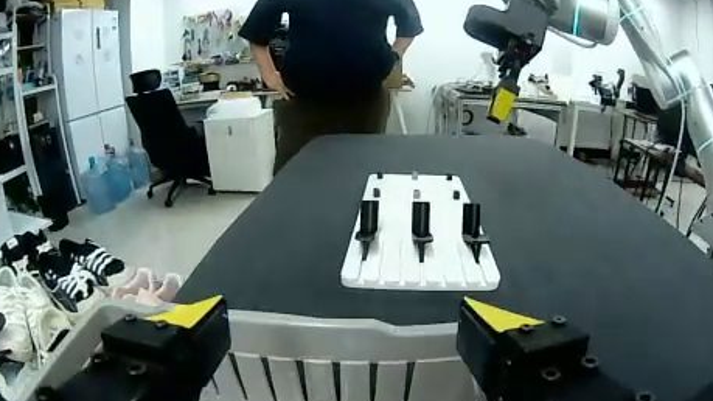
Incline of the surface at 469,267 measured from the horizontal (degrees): 1
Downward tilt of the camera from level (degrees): 24
